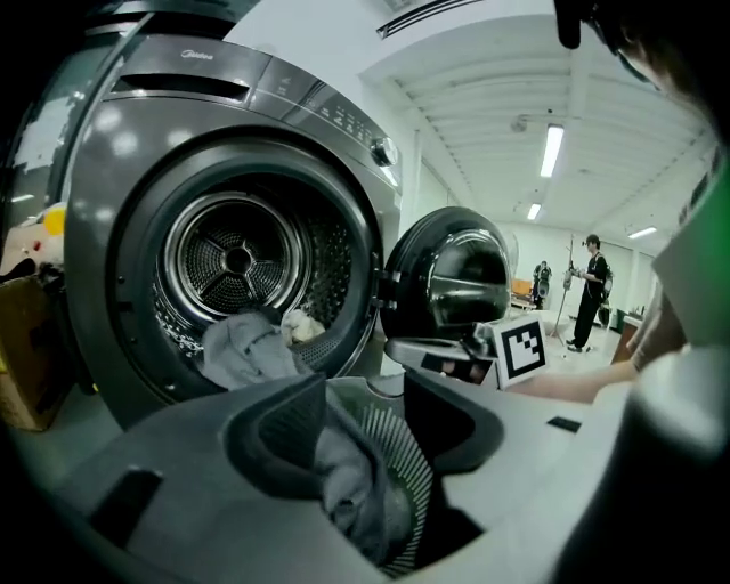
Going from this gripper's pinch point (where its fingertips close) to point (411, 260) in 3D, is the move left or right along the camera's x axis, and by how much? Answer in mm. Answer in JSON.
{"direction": "right", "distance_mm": 93}

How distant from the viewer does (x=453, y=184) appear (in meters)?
3.073

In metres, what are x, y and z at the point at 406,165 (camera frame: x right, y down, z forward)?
(0.493, -1.496, 1.771)

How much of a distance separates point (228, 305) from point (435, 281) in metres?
0.692

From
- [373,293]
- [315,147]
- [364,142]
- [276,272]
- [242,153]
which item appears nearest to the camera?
[242,153]

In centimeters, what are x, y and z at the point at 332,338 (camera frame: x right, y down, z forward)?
(-7.7, 11.1, 38.9)

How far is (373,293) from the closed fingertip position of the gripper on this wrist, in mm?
299

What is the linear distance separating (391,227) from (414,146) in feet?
7.579

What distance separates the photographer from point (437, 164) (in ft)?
8.134

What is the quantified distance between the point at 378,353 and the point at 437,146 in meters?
3.160

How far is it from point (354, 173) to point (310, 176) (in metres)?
0.080

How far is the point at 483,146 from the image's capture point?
75.41 inches

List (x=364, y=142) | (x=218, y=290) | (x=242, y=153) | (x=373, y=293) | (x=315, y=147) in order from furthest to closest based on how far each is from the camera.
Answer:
1. (x=218, y=290)
2. (x=373, y=293)
3. (x=364, y=142)
4. (x=315, y=147)
5. (x=242, y=153)

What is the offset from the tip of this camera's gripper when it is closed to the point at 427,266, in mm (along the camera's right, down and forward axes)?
(127, -107, 253)

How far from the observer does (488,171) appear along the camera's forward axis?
2.516m

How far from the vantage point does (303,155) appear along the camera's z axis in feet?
0.698

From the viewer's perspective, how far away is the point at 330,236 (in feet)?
2.058

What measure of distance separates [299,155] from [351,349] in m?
0.398

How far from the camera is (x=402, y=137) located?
1603 mm

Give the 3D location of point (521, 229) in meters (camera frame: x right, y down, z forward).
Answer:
(4.361, -1.698, 3.678)

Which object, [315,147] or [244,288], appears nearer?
[315,147]

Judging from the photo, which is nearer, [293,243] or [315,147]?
[315,147]

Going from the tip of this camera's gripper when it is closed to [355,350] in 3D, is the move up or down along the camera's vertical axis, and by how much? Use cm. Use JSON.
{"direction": "down", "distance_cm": 9.3}

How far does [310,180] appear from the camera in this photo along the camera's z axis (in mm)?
239

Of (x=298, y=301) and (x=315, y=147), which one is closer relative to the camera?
(x=315, y=147)

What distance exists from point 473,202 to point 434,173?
233.5 cm

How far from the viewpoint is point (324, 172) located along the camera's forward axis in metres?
0.248
